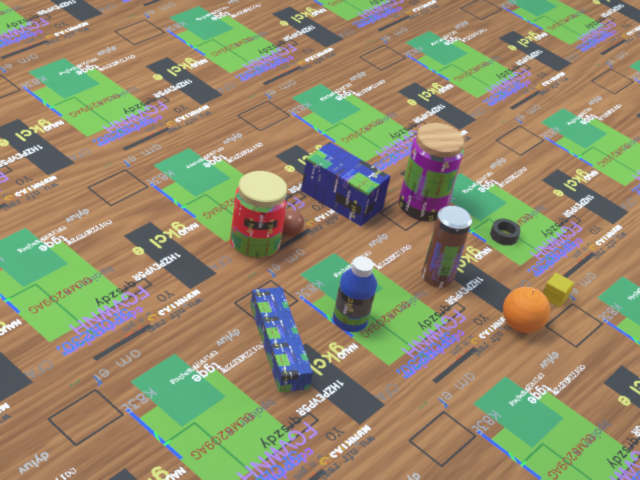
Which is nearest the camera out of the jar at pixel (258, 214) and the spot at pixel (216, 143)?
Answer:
The jar at pixel (258, 214)
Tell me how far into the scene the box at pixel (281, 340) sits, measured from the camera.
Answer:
1.64 m
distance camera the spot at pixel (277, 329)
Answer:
1.65 m
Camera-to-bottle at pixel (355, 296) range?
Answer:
1.67 m
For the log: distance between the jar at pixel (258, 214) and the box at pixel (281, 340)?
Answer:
0.22 m
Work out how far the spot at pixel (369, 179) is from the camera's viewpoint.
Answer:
1.89 m
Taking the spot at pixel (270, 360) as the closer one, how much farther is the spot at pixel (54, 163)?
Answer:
0.28 m
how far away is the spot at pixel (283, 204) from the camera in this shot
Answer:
1.76 m
